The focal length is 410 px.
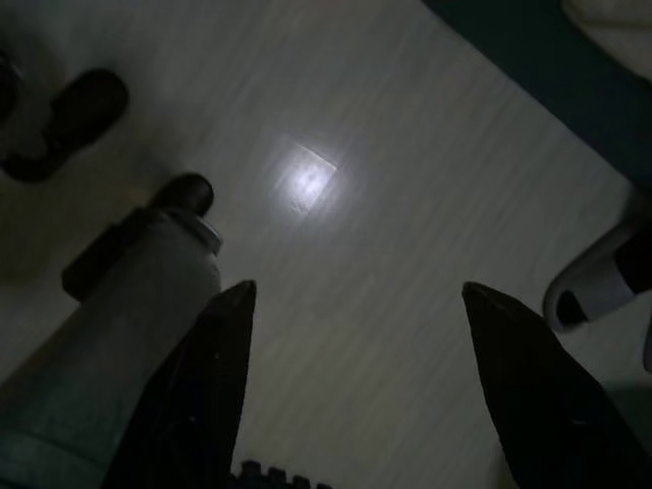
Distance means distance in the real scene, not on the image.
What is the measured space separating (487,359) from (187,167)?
0.58 m

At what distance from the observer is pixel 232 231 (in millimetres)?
639

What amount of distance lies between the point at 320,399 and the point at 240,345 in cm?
68.4

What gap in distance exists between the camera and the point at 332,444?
29.48 inches

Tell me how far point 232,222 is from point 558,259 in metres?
0.59

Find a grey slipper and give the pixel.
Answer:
(601, 289)

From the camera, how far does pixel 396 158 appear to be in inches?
25.88

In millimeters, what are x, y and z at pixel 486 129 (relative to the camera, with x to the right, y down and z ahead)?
(262, -179, 673)

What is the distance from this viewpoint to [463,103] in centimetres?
64.9

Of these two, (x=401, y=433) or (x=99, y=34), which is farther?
(x=401, y=433)

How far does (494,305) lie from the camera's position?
0.314 feet

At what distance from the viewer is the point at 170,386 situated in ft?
0.24

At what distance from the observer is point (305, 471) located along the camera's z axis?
744 millimetres

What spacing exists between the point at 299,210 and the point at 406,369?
34.5 centimetres

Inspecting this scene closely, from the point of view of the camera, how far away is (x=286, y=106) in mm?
612

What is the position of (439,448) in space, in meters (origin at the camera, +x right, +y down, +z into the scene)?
(0.219, 0.405, 0.795)
